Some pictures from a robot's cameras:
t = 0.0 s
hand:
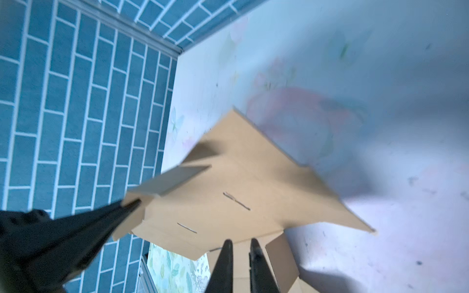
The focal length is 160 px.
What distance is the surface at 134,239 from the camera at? 0.60 m
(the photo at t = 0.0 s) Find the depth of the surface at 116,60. 0.51 m
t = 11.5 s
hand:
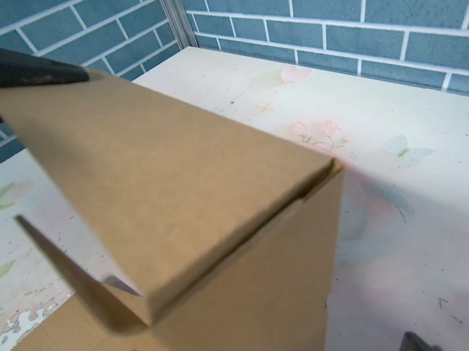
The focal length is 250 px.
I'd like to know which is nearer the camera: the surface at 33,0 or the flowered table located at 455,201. the flowered table located at 455,201
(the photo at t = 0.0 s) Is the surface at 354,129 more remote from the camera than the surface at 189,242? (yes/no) no
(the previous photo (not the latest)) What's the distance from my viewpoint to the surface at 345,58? 0.19 m
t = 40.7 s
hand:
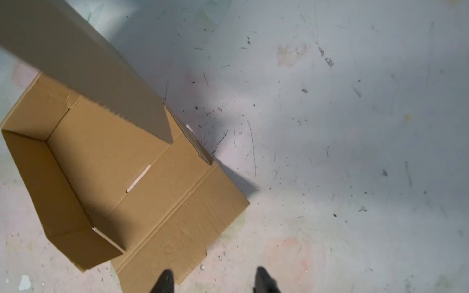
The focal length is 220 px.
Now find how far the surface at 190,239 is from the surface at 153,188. 0.06 m
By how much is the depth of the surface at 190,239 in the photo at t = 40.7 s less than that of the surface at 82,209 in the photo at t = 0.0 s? 0.29 m
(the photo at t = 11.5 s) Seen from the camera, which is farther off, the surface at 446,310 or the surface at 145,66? the surface at 145,66
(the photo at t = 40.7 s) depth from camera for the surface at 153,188 0.23 m
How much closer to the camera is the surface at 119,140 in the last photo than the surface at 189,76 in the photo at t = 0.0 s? 0.24 m
